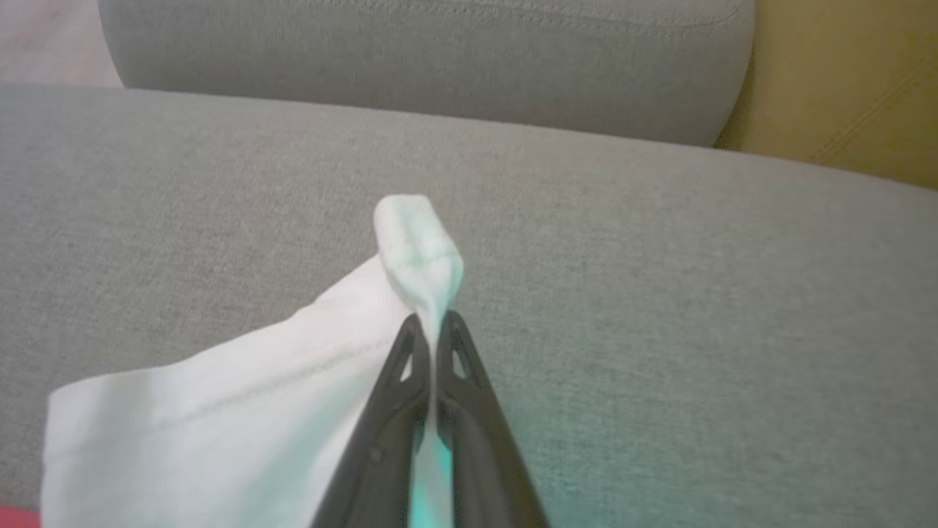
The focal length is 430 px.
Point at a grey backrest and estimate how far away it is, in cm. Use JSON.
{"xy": [427, 33], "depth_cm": 32.0}
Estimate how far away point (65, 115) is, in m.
0.210
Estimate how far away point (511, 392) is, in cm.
13.9
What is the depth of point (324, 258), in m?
0.164
